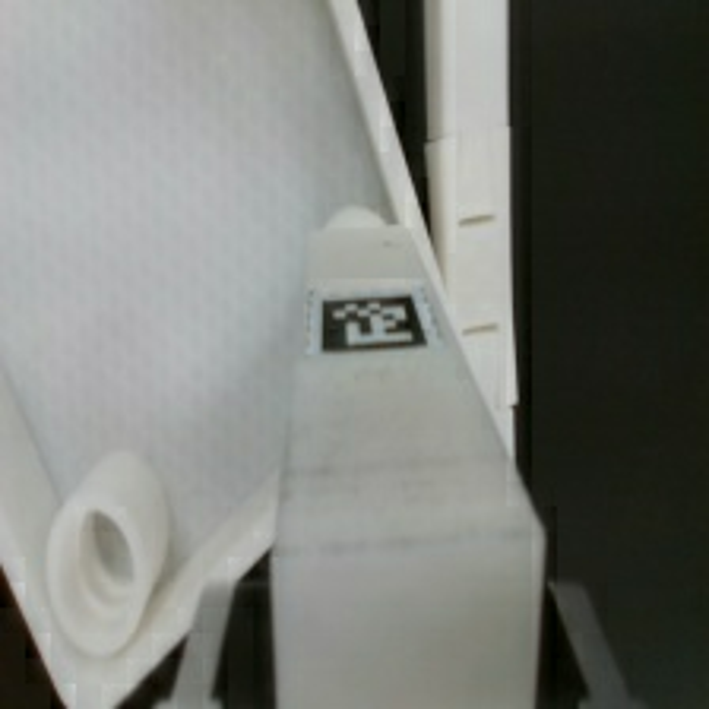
What's the distance to the spot at 489,324 from the camera position? Report lengths in centimeters. Answer in JSON.
=> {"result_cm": 16.2}
Find the depth of the spot at 640,83. Report lengths in centimeters. Answer in JSON.
=> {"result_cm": 18.3}
Estimate how far from the lens the spot at 115,156 is. Report lengths in centimeters. Answer in JSON.
=> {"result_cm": 17.8}
So how far away from us is the spot at 178,381 in this picture? Report lengths in centimeters. Answer in JSON.
=> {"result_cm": 18.8}
what depth is the spot at 270,188 at
Report lengths in centimeters. Answer in JSON.
=> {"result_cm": 18.1}
From the camera, how far is the spot at 346,128? Report lengths in centimeters. Answer in JSON.
=> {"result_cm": 17.9}
For the log: distance between the spot at 489,324 and the spot at 346,128? Report lengths in centimeters. Answer in JSON.
=> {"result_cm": 6.4}
